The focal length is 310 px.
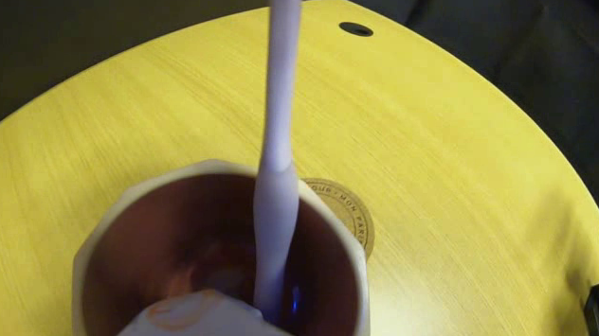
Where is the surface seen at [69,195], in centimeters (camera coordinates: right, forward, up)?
(-19.7, 20.8, -1.7)

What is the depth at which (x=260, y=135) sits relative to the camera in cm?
27.6

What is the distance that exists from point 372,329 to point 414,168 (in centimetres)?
17.5

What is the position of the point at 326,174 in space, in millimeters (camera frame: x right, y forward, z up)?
(23, 263, -6)

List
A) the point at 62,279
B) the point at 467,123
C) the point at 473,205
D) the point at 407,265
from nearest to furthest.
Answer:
the point at 62,279 < the point at 407,265 < the point at 473,205 < the point at 467,123

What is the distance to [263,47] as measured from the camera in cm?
36.6

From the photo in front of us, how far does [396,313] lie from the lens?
0.202m

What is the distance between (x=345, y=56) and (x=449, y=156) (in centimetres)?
19.5

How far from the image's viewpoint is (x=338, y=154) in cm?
27.9

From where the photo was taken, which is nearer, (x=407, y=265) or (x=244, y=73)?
(x=407, y=265)

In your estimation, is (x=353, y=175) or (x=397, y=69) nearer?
(x=353, y=175)

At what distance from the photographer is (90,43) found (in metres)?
0.268

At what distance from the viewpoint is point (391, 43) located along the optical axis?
445 mm

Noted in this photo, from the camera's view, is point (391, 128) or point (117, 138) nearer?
point (117, 138)

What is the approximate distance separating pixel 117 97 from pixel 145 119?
5.8 cm

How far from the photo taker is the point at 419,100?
358 millimetres

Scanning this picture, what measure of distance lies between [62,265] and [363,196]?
0.851ft

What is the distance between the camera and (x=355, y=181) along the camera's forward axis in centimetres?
26.5

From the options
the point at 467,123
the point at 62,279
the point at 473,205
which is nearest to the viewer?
the point at 62,279

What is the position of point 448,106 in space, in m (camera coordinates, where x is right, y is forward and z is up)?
(0.203, 0.369, 0.103)

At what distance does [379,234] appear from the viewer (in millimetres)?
239

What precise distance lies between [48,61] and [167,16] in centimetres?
15.9

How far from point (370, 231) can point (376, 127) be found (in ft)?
0.432
